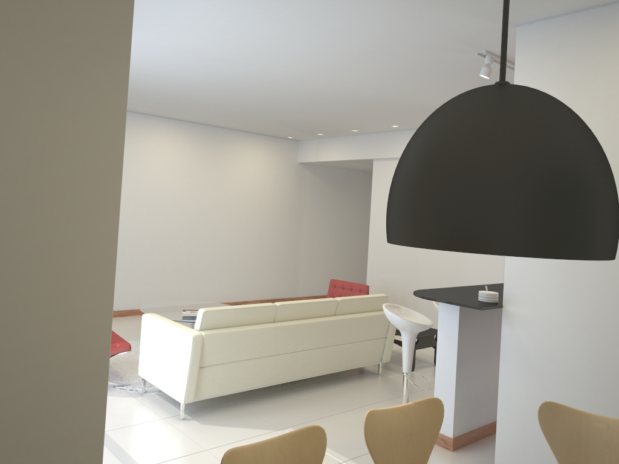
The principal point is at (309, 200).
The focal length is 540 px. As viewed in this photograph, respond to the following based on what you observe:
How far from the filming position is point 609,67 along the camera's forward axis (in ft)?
10.9

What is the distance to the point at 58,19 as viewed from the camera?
2168 mm

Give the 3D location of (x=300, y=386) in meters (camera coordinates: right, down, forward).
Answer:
(-0.09, 1.90, 5.46)

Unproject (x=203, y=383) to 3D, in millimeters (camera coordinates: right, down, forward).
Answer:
(-888, 1536, 4477)

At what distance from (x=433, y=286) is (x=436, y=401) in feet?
18.3

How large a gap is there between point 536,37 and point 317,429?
297 cm

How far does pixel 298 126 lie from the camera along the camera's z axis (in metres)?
8.84

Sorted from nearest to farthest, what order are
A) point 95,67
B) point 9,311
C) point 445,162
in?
1. point 445,162
2. point 9,311
3. point 95,67

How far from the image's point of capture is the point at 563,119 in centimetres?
127

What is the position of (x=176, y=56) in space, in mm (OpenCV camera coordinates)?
(-1274, -1377, 5116)

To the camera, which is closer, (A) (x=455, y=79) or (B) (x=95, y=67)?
(B) (x=95, y=67)

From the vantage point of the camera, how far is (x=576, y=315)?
3371 millimetres

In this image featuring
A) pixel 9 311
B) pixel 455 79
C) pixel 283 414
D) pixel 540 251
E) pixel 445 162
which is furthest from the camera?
pixel 455 79

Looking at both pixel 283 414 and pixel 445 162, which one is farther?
pixel 283 414

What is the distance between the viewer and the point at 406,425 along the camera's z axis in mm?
2562

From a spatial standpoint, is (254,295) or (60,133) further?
(254,295)

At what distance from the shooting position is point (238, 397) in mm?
5049

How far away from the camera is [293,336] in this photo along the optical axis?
5025 millimetres

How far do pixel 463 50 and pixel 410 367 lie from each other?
2704 mm

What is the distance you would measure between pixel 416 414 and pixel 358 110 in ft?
16.9

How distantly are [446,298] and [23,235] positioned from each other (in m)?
2.86

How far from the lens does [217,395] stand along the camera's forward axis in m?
4.61

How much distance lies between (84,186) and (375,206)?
7.12 metres
